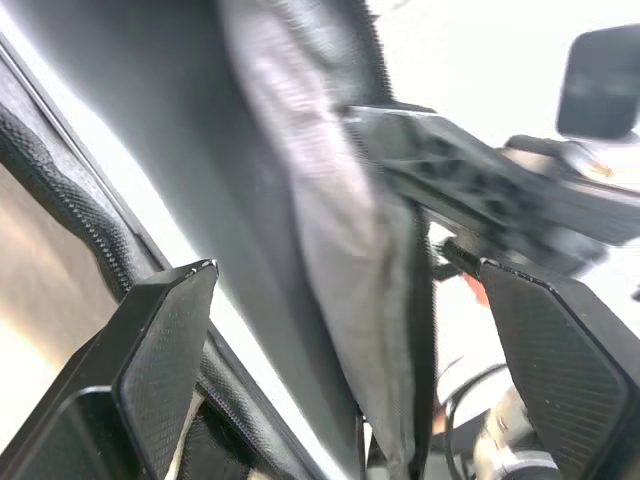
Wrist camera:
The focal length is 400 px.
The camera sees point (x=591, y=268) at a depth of 132 mm.
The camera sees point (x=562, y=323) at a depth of 70 mm.
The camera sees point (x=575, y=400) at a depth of 68 mm.
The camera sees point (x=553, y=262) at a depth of 133 mm.
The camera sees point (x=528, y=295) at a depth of 82 mm.
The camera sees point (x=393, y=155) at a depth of 138 mm.
